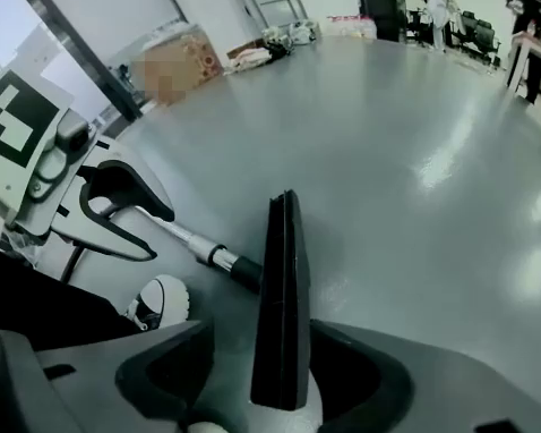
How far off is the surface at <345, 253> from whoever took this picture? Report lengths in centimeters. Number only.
24.6
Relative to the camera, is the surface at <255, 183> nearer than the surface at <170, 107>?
Yep.
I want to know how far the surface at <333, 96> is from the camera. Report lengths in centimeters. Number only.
52.3
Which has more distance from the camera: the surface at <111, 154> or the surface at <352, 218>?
surface at <352, 218>
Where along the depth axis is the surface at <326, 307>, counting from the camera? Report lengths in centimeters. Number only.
21.2
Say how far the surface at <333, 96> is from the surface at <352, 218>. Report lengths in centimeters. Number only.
49.0
